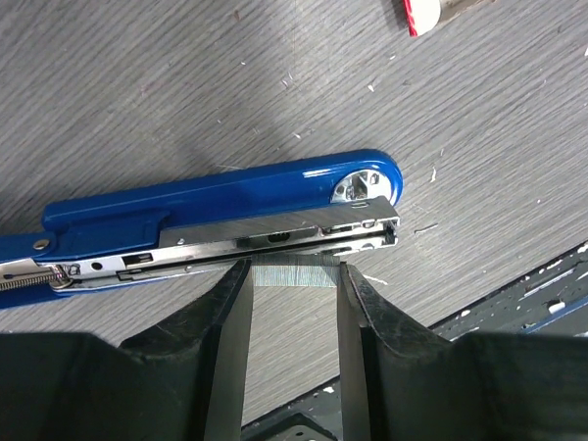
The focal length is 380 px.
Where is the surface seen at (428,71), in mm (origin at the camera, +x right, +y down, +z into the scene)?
(54, -60, 153)

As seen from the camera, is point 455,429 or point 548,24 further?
point 548,24

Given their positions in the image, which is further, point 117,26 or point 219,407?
point 117,26

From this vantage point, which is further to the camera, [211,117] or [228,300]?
[211,117]

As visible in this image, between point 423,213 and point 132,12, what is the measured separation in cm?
15.4

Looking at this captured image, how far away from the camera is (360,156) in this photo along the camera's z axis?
16.5 cm

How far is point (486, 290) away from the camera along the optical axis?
250 millimetres

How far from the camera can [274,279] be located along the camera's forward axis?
150 mm

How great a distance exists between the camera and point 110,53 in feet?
0.42

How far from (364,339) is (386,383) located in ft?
0.06

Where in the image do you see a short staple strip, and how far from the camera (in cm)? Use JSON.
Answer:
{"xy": [293, 274], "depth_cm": 14.8}

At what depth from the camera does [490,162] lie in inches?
7.33

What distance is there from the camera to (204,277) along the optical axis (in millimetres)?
196

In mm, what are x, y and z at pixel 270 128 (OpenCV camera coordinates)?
(-9, -37, 155)

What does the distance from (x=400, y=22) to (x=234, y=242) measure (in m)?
0.10

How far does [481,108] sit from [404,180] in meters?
0.04

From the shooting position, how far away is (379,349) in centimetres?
6.9

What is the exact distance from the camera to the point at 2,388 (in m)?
0.03
